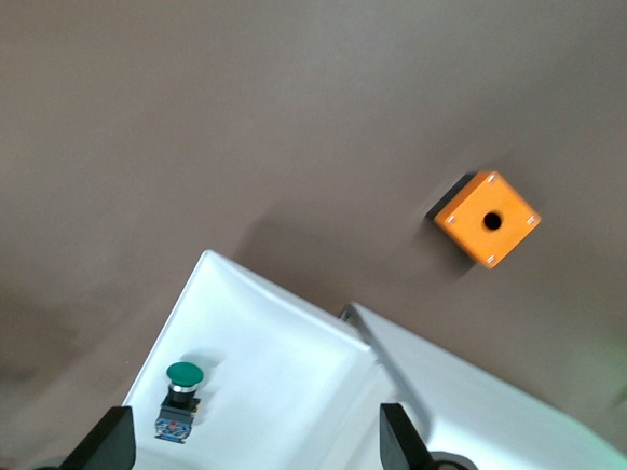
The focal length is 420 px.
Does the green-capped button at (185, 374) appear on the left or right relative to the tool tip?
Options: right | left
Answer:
left
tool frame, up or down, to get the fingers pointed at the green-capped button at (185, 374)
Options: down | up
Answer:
down
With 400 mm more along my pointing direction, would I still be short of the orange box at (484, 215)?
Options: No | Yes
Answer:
No
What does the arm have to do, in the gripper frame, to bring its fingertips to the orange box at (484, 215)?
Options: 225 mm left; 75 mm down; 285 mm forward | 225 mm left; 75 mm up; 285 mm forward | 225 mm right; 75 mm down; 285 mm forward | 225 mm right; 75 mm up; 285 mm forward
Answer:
225 mm right; 75 mm up; 285 mm forward
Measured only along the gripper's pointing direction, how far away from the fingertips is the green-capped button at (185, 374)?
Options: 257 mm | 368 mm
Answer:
257 mm
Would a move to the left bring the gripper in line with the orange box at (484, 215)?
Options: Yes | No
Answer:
No
